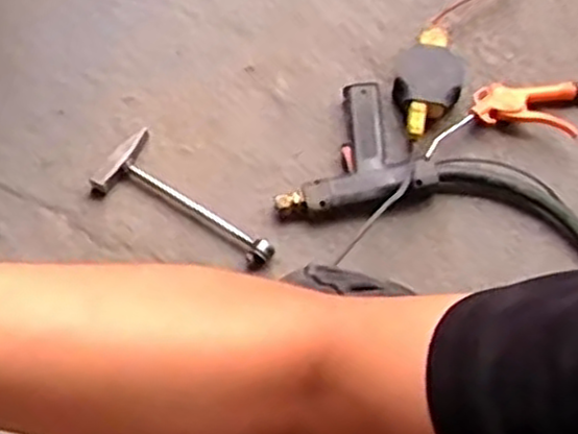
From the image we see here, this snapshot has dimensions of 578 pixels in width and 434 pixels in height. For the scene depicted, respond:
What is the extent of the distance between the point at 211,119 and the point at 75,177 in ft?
0.62

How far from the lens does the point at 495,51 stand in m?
1.07

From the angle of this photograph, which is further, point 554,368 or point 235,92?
point 235,92

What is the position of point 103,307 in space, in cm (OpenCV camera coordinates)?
(-7.0, 3.4, 30.0)

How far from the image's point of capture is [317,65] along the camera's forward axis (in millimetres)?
1078

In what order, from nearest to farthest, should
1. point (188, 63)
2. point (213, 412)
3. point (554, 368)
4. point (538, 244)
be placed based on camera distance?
point (554, 368), point (213, 412), point (538, 244), point (188, 63)

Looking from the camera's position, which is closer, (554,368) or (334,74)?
(554,368)

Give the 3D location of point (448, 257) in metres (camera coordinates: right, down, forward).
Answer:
(0.194, 0.049, 0.977)

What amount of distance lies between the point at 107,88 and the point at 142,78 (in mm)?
47

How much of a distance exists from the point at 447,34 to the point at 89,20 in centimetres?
48.9

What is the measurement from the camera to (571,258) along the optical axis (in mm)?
968

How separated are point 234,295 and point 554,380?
0.13 metres

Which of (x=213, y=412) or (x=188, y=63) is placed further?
(x=188, y=63)

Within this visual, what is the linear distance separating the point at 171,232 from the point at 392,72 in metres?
0.35

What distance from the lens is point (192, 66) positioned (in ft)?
3.50

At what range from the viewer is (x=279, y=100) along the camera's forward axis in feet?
3.45

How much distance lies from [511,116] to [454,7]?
18.7 cm

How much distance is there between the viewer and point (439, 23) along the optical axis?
1056mm

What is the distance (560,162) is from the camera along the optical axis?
100.1cm

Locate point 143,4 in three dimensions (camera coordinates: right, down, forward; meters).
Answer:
(-0.203, -0.296, 1.104)

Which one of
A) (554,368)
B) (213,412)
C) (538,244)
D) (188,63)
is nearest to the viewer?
(554,368)

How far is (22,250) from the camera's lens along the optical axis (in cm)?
99.2

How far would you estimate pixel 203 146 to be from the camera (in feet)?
3.39
